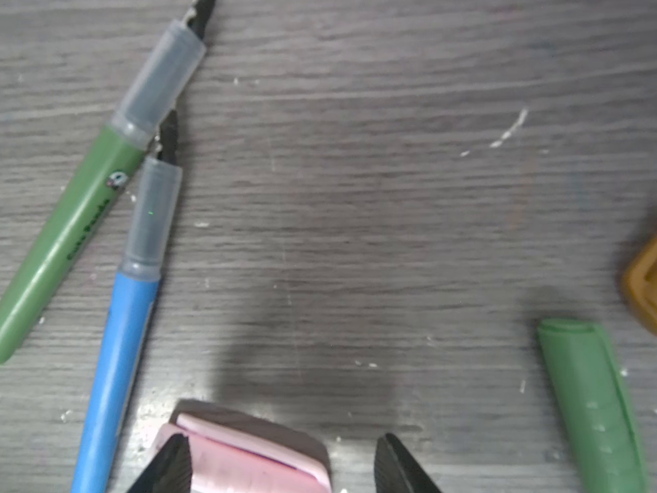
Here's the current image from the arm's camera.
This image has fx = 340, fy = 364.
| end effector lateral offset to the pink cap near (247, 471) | left 13 mm |
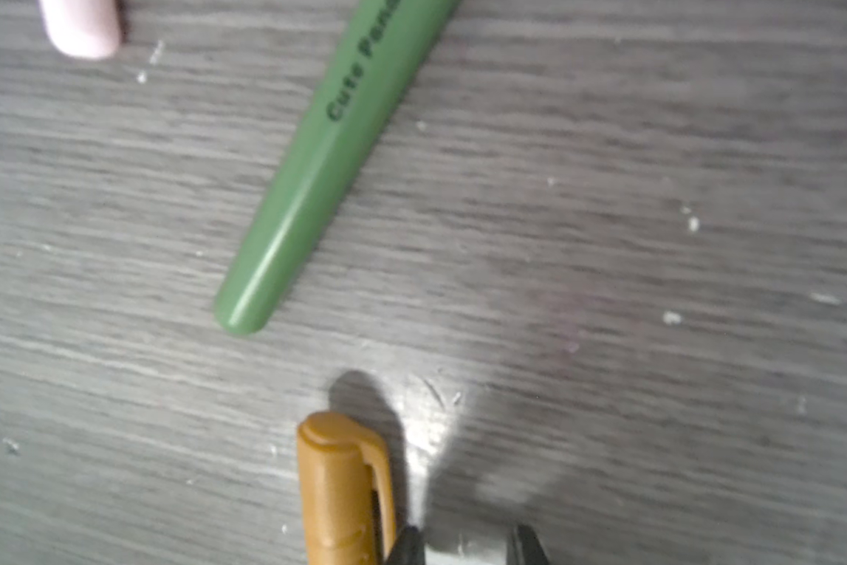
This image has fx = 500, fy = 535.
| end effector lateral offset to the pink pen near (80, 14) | left 67 mm |
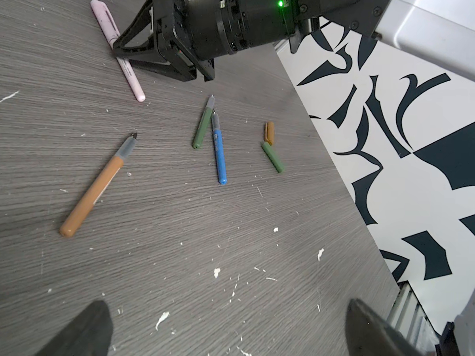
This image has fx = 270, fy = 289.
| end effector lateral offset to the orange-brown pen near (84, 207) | left 109 mm |
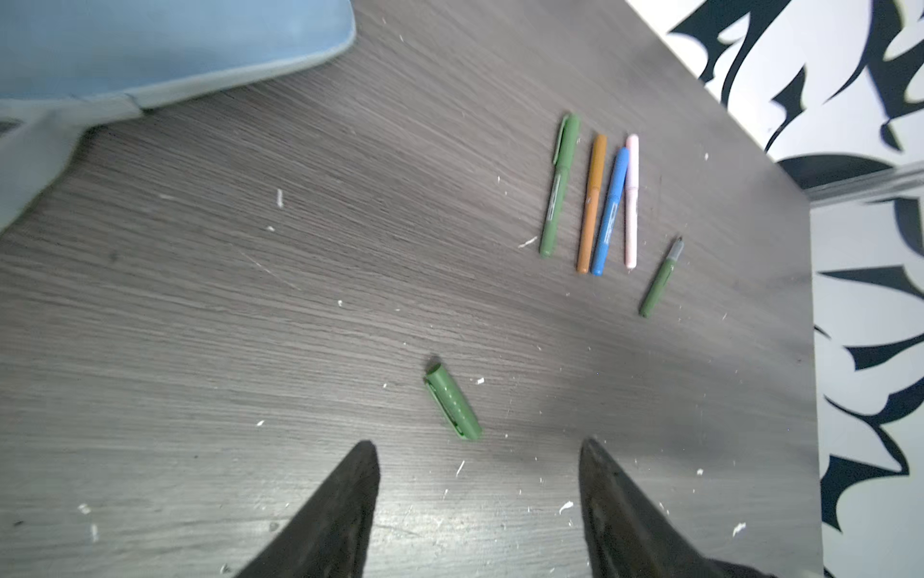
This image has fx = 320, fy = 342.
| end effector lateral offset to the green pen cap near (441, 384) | left 20 mm |
